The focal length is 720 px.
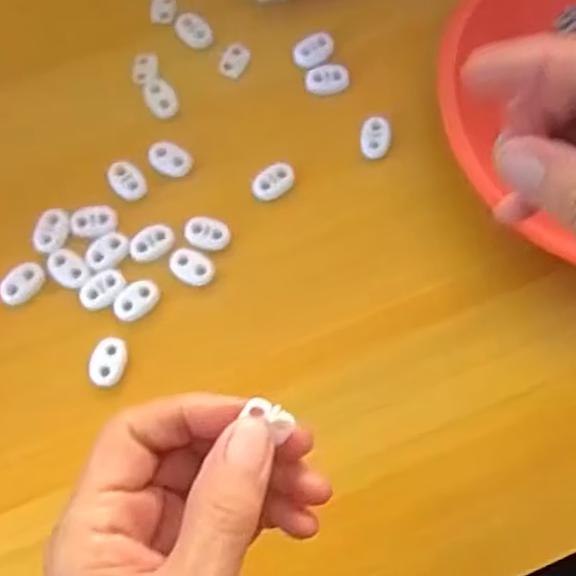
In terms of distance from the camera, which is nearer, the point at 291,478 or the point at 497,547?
the point at 291,478

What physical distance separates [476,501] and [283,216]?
0.546ft

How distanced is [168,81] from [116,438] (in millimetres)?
214

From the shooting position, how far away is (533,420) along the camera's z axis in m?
0.329

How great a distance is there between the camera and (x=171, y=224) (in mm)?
361

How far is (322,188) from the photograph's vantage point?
1.217ft

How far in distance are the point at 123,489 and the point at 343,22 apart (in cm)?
27.4

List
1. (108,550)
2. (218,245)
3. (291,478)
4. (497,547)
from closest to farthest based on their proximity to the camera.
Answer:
(108,550)
(291,478)
(497,547)
(218,245)

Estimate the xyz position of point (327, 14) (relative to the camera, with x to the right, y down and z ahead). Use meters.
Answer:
(0.022, -0.147, 0.393)

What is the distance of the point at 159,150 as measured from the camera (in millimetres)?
371

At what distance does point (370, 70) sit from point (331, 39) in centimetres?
2.8

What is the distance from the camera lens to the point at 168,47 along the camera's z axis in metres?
0.393

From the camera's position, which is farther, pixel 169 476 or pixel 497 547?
pixel 497 547

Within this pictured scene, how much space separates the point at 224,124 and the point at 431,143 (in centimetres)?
10.7

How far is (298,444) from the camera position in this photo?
0.818 ft

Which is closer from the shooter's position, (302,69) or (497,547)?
(497,547)

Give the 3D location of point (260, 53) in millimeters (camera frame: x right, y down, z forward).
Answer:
(-14, -125, 388)

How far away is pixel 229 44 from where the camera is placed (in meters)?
0.390

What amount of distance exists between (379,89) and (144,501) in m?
0.244

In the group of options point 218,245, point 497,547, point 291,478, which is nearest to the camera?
point 291,478

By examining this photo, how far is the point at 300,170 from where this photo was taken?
14.69 inches

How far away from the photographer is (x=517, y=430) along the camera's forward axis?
0.329 metres

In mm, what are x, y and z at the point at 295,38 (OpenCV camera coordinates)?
(4, -133, 390)
